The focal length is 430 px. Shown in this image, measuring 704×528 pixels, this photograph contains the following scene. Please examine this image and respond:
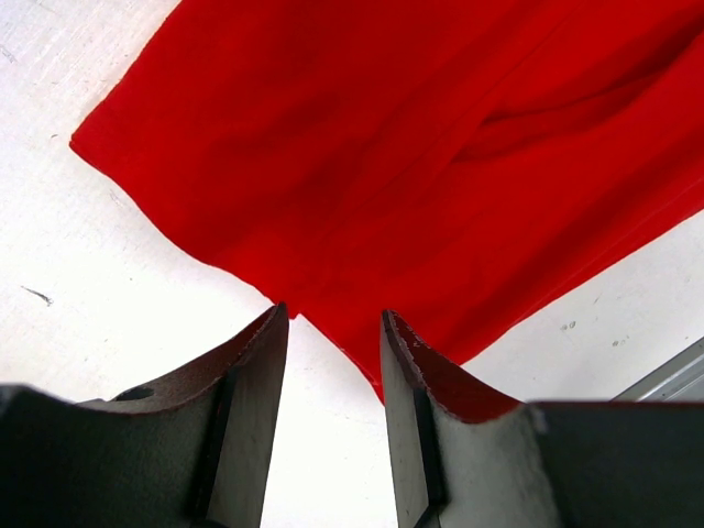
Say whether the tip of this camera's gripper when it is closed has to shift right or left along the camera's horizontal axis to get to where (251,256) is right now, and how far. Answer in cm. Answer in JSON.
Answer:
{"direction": "left", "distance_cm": 4.0}

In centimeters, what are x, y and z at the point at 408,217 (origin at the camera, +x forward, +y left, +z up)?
(20.3, -2.7, 2.3)

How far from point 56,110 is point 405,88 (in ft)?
0.449

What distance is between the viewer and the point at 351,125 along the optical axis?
0.178m

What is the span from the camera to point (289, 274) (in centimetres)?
20.6

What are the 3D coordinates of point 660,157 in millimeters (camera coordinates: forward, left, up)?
(203, -148, 52)

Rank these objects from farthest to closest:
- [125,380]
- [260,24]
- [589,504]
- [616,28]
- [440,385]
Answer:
[125,380]
[616,28]
[260,24]
[440,385]
[589,504]

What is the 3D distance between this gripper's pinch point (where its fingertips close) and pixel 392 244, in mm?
71

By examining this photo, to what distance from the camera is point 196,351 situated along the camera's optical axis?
22.6cm

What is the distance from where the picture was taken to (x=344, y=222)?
199mm

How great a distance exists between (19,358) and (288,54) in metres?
0.197

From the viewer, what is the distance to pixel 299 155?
0.596 feet

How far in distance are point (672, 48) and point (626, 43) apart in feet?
0.076

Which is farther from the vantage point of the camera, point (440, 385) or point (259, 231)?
point (259, 231)

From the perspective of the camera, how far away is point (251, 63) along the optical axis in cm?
16.1

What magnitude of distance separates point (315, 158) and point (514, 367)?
180mm

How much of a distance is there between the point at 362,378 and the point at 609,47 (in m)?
0.202

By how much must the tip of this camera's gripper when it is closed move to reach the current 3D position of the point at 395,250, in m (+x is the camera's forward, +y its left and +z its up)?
(0.061, -0.028, 0.026)

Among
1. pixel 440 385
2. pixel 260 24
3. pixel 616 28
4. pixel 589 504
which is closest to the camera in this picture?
pixel 589 504

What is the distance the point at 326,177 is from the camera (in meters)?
0.188

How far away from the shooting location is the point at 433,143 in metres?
0.186

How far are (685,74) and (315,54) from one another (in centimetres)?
16.1

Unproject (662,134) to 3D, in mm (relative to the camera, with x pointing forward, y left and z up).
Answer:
(198, -146, 62)

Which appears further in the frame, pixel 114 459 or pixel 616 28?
pixel 616 28

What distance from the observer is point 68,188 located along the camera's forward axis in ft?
0.588

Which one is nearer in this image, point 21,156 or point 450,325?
point 21,156

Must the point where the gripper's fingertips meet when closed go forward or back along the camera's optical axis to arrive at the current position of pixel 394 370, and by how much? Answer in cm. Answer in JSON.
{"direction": "back", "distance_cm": 4.6}
